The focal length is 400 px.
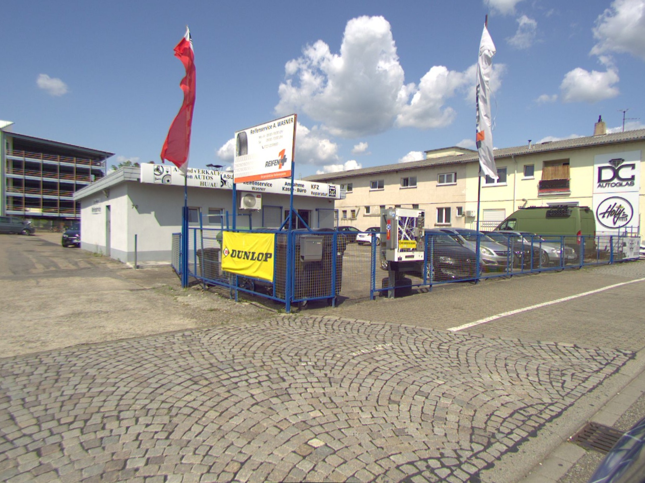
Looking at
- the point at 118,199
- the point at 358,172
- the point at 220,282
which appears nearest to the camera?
the point at 220,282

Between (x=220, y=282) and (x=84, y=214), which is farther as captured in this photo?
(x=84, y=214)

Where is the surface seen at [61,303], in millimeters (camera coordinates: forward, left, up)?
(7185, 4731, -1086)

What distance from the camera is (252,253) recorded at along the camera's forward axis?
7.47 metres

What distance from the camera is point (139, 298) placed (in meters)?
7.98

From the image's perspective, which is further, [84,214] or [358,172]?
[358,172]

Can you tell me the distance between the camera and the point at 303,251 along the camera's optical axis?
664 cm

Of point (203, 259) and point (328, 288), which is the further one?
point (203, 259)

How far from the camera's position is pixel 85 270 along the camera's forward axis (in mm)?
11890

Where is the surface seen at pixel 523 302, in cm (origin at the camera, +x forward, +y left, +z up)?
(797, -395, -115)

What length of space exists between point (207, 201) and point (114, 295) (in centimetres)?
749

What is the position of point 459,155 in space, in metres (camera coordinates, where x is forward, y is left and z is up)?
(39.81, -13.60, 8.18)

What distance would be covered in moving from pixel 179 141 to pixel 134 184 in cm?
593

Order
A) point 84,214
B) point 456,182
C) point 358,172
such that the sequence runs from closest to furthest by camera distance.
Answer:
point 84,214, point 456,182, point 358,172

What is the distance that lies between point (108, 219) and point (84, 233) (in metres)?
4.31

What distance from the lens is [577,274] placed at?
13.0m

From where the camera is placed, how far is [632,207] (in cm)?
2590

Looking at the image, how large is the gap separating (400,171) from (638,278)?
2849 cm

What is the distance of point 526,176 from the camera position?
30.9m

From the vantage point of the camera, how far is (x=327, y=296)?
278 inches

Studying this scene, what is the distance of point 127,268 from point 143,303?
6.38 m

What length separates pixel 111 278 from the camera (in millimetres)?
10826

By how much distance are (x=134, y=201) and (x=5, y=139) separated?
65802mm
